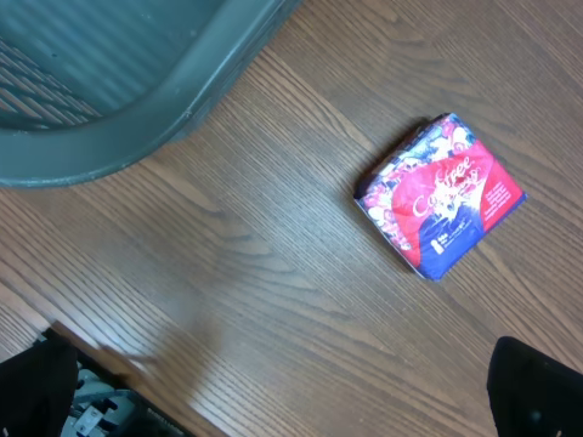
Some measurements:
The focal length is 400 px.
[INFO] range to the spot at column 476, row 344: 18.1 in
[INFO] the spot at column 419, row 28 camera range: 17.1 in
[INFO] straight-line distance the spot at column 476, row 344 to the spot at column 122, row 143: 17.4 in
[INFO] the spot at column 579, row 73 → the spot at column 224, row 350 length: 20.1 in
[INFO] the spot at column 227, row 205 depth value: 16.3 in
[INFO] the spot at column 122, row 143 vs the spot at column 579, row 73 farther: The spot at column 579, row 73
